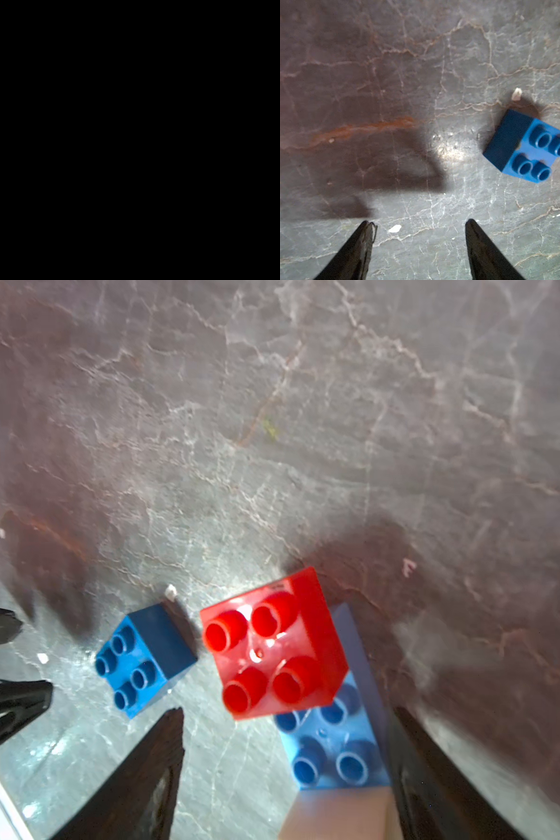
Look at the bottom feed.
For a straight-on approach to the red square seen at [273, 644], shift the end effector 0.3 cm left and 2.4 cm up.
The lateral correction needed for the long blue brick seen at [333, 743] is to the right.
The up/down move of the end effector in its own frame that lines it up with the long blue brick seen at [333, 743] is 0.9 cm down.
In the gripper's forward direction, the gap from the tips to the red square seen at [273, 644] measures 0.8 cm.
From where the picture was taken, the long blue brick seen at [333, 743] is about 10.2 cm away.
